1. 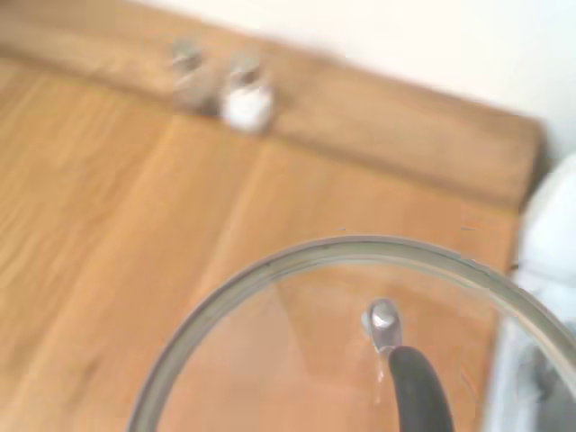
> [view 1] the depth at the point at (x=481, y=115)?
approx. 22.4 inches
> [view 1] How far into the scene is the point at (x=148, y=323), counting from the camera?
approx. 18.0 inches
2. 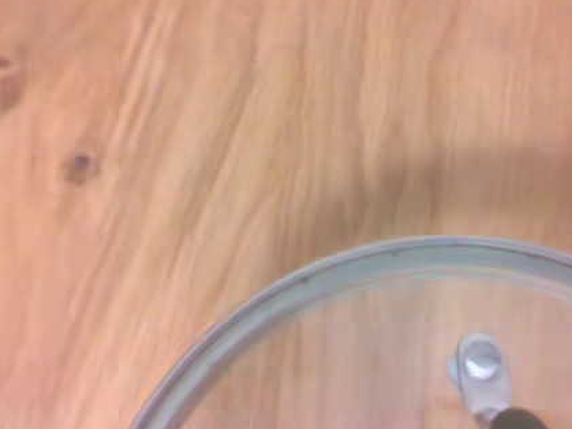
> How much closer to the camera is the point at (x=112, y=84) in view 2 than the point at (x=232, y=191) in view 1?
10.4 inches
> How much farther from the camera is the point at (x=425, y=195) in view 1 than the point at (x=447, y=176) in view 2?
10.7 inches
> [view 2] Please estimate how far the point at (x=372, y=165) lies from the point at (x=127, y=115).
approx. 2.9 inches
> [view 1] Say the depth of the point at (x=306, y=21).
approx. 22.6 inches
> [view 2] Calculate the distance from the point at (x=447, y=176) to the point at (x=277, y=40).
approx. 2.7 inches
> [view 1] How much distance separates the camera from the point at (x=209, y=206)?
approx. 20.0 inches
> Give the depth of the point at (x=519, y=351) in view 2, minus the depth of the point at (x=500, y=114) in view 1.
-13.4 inches
